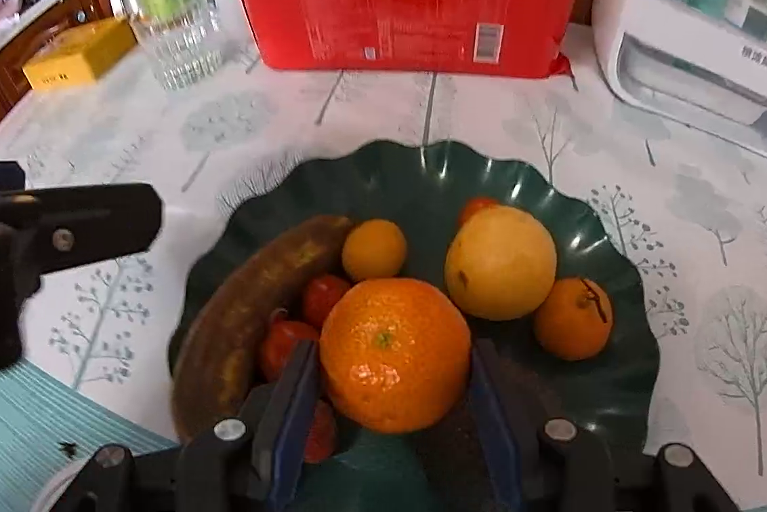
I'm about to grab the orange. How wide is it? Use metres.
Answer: 0.042m
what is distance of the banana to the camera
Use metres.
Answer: Its depth is about 0.177m.
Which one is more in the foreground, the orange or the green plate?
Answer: The orange is the nearer one.
